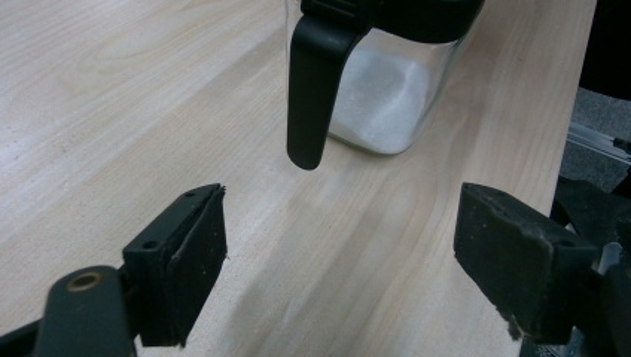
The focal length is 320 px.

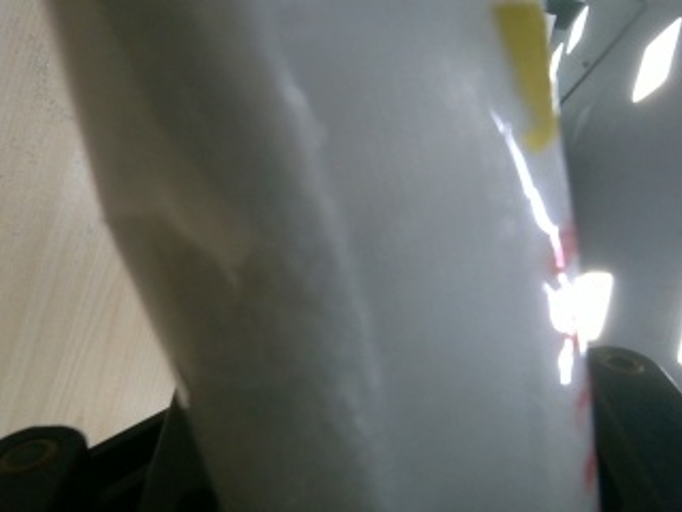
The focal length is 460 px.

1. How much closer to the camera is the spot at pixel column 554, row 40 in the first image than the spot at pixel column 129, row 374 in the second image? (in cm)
7.8cm
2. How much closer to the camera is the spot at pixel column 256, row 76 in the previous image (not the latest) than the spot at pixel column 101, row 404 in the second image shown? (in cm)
10.1cm
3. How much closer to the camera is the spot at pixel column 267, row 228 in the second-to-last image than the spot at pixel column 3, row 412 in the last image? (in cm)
7.5cm
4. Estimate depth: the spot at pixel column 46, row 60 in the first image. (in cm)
19.3cm
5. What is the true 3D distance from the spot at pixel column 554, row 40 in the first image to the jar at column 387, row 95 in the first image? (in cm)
19.4cm
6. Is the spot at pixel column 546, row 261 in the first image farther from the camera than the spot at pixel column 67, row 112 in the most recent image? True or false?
false
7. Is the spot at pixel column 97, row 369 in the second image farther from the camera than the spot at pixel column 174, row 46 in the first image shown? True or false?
true
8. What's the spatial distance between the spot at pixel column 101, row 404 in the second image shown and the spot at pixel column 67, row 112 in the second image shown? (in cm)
18.9cm
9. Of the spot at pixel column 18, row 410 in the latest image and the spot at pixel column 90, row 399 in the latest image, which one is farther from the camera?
the spot at pixel column 90, row 399 in the latest image
